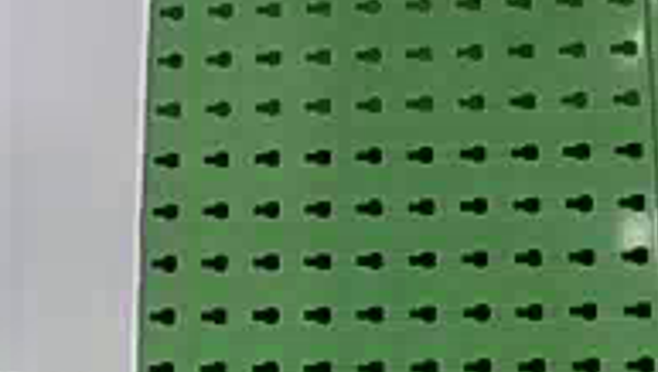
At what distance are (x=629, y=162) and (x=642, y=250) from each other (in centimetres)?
7.9

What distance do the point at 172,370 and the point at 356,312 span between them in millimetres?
176

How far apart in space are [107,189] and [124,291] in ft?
0.302

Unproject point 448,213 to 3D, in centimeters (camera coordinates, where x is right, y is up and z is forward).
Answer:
(10.7, -2.4, 64.6)

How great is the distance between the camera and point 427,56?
67.7 centimetres

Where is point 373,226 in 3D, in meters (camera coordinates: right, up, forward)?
(0.041, -0.036, 0.658)

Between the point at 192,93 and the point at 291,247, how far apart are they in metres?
0.170

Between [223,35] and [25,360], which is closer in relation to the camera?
[25,360]

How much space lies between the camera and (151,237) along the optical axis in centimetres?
69.4

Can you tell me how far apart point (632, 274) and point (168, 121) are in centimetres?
43.7

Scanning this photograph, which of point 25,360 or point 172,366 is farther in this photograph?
point 172,366

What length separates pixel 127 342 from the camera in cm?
67.5

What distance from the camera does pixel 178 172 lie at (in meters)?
0.694

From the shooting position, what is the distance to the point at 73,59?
1.941 ft

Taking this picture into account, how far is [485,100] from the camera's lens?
65.1 cm

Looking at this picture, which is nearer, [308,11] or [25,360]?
[25,360]

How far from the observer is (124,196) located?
2.195 feet

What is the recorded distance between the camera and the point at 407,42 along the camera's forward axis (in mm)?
665

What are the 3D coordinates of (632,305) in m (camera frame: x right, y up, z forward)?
(0.260, -0.103, 0.610)

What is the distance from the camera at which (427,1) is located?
0.670m

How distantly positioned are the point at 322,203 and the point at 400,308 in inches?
4.73
